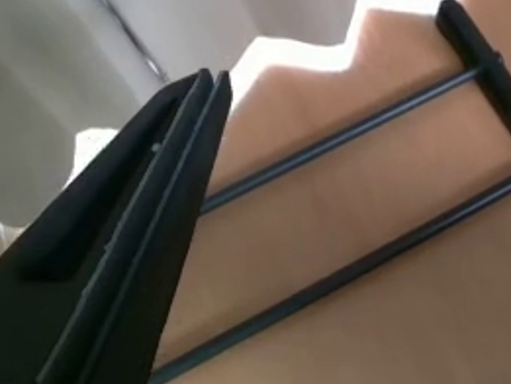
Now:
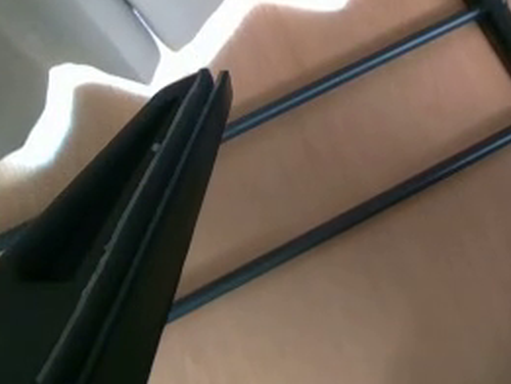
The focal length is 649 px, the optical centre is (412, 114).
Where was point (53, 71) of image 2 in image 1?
[80, 136]
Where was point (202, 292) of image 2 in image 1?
[213, 344]
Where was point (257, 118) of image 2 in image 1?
[269, 174]
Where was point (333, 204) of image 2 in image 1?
[341, 255]
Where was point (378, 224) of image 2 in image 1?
[385, 273]
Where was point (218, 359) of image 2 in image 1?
out of view
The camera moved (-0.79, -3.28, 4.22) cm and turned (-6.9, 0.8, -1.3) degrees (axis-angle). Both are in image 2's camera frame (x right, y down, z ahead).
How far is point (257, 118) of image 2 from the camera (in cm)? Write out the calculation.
In image 1: (269, 174)
Lens distortion: small
Without the rotation = (269, 174) rotated by (6.9, -0.8, 1.3) degrees = (260, 92)
Parallax in y = 92 - 118 = -26 px
Pixels from centre = 92 - 114 = -22 px
Depth = (focal length · move down - pixels from centre · move ahead) / parallax = (649 · (-3.28) - (-22) · 4.22) / (-26) = (-2128.72 - (-92.84)) / (-26) = -2035.88 / (-26) = 78.3 cm
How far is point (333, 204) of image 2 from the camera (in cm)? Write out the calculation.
In image 1: (341, 255)
Lens distortion: small
Without the rotation = (341, 255) rotated by (6.9, -0.8, 1.3) degrees = (331, 173)
Parallax in y = 173 - 204 = -31 px
Pixels from centre = 173 - 114 = 59 px
Depth = (focal length · move down - pixels from centre · move ahead) / parallax = (649 · (-3.28) - 59 · 4.22) / (-31) = (-2128.72 - 248.98) / (-31) = -2377.7 / (-31) = 76.7 cm
